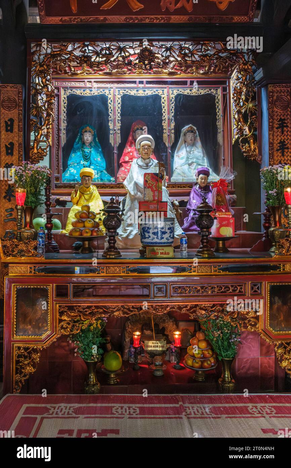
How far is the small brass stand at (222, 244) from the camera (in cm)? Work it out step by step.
Edge pixels: (209, 236), (238, 236)
Actual size ≈ 32.3 cm
Size in pixels = 238 - 209 = 29 px
Focal length ≈ 350 px
Distance = focal length * actual size / size in pixels = 350 * 32.3 / 29 = 389.8 cm
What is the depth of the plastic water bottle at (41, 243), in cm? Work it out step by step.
Edge pixels: (41, 226), (40, 256)
Actual size ≈ 29.3 cm
Size in pixels = sqrt((41 - 40)^2 + (256 - 226)^2) = 30 px
Distance = focal length * actual size / size in pixels = 350 * 29.3 / 30 = 341.8 cm
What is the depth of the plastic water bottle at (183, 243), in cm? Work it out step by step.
Edge pixels: (183, 232), (183, 257)
Actual size ≈ 26.0 cm
Size in pixels = 257 - 232 = 25 px
Distance = focal length * actual size / size in pixels = 350 * 26.0 / 25 = 364.0 cm
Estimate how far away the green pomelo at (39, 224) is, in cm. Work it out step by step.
Edge pixels: (32, 222), (46, 222)
Actual size ≈ 17.0 cm
Size in pixels = 46 - 32 = 14 px
Distance = focal length * actual size / size in pixels = 350 * 17.0 / 14 = 425.0 cm
